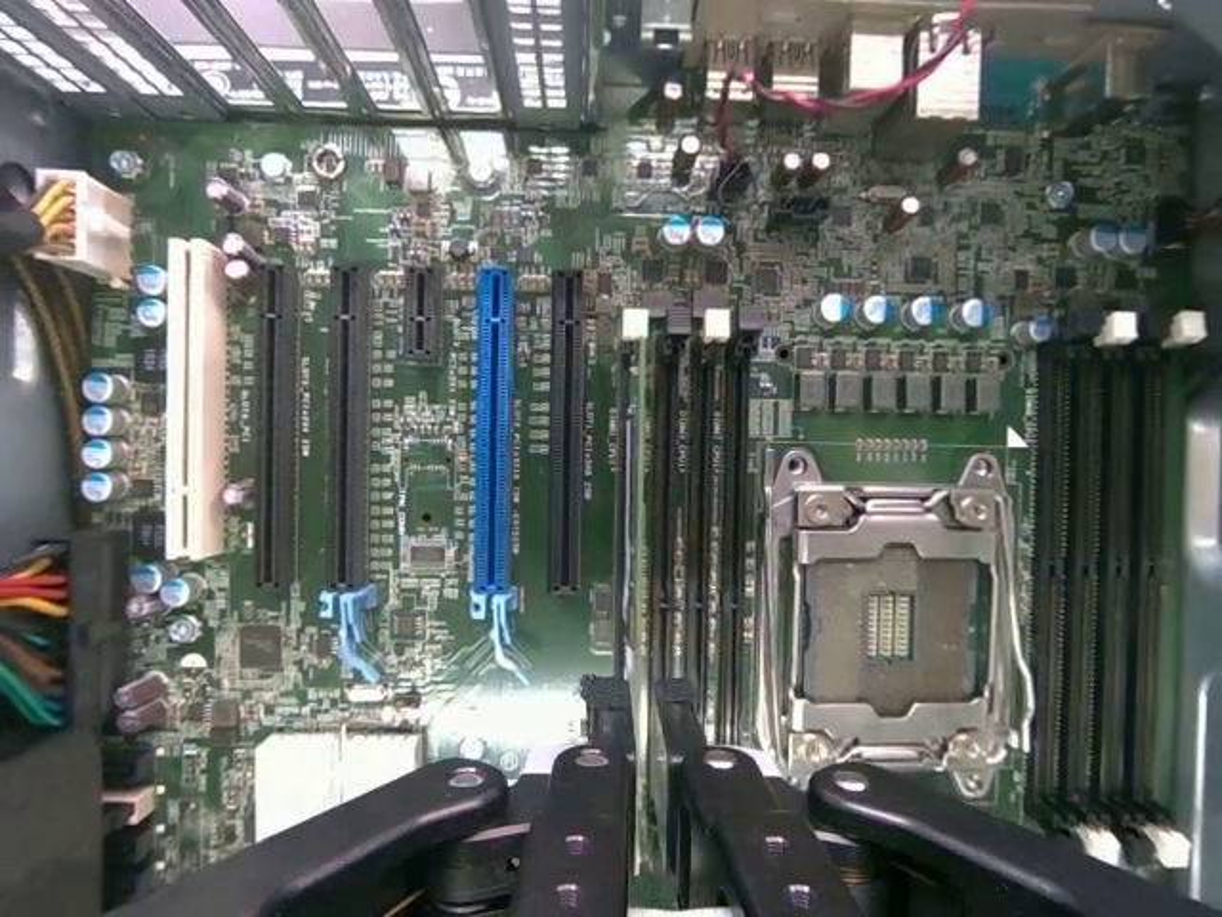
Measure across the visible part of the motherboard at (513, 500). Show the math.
Actual size ≈ 31.0 cm
Endpoints: (96, 500), (1171, 500)
Size in the image = 1171 - 96 = 1075 px
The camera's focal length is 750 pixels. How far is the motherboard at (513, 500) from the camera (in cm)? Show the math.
Distance from the camera = focal length · actual size / size in the image = 750 · 31.0 / 1075 = 21.6 cm
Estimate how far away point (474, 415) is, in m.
0.216
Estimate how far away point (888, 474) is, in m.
0.221
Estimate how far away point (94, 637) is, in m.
0.194
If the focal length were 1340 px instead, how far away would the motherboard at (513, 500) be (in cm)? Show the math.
Distance from the camera = focal length · actual size / size in the image = 1340 · 31.0 / 1075 = 38.6 cm
